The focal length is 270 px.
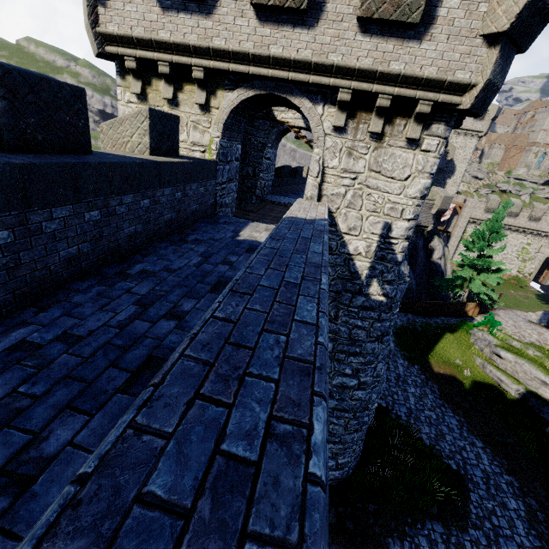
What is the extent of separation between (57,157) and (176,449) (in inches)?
171

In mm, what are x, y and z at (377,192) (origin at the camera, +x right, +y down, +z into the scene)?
(3028, -2420, 8109)

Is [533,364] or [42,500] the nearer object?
[42,500]

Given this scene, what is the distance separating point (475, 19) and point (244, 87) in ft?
18.1

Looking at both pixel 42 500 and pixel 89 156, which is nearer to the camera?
pixel 42 500

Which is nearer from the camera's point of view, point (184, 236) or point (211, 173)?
point (184, 236)

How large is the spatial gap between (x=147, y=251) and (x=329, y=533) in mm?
11783

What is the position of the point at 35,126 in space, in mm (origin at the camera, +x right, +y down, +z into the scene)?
(-3238, -2006, 3721)

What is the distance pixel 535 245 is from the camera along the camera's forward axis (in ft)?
135

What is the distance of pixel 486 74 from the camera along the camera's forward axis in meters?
6.22

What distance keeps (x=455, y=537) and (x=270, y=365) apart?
48.1 ft

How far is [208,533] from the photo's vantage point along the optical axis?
0.94 m

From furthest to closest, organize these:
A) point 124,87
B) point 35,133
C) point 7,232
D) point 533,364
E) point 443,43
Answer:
point 533,364 → point 124,87 → point 443,43 → point 35,133 → point 7,232

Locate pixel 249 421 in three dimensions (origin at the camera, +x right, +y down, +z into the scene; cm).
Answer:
(-12, 72, 134)

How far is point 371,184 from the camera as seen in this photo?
805 centimetres

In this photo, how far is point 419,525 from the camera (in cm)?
1067

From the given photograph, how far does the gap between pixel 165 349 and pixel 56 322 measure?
4.54 feet

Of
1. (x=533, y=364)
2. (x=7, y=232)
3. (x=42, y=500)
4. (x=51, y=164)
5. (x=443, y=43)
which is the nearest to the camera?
(x=42, y=500)

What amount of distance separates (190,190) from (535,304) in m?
47.1

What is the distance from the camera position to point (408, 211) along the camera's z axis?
26.7 ft

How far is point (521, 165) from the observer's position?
7194cm

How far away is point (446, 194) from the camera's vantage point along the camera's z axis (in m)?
25.8

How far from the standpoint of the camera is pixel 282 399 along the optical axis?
1.50 metres
